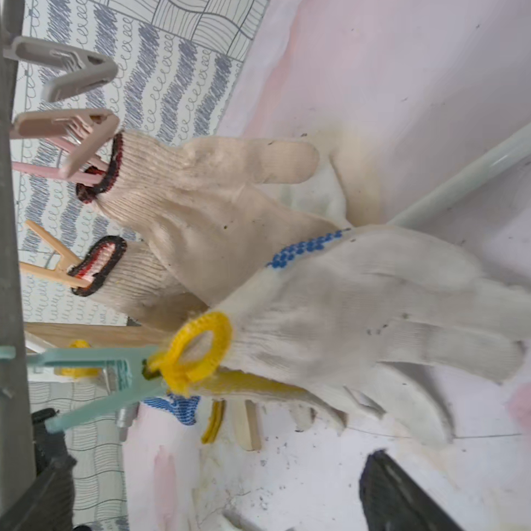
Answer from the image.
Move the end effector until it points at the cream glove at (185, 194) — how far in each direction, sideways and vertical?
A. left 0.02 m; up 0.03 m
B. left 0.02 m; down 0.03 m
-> A. left 0.02 m; up 0.03 m
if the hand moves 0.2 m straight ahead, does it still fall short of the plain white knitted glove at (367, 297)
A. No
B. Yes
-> A. No
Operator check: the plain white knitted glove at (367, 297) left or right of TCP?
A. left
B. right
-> B. right
